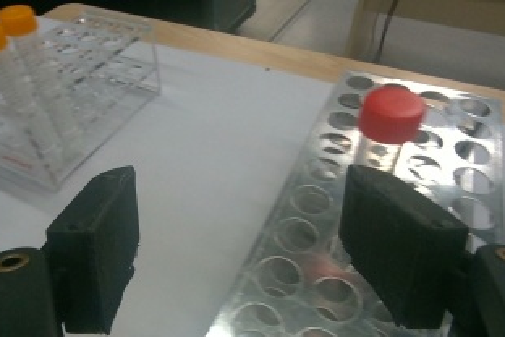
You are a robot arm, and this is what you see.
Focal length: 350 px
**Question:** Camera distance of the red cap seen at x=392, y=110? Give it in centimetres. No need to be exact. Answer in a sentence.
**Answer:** The red cap seen at x=392, y=110 sits 12 cm from the camera.

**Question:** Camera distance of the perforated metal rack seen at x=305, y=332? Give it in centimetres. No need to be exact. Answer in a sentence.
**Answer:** The perforated metal rack seen at x=305, y=332 sits 13 cm from the camera.

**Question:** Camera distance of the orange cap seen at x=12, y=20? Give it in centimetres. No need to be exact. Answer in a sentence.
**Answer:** The orange cap seen at x=12, y=20 sits 21 cm from the camera.

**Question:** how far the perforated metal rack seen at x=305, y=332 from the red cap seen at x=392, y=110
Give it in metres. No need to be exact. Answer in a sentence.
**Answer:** A straight line from the perforated metal rack seen at x=305, y=332 to the red cap seen at x=392, y=110 would be 0.08 m long.

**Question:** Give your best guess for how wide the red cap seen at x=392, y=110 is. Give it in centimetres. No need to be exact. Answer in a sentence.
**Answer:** A gripper closing on the red cap seen at x=392, y=110 needs an opening of about 2 cm.

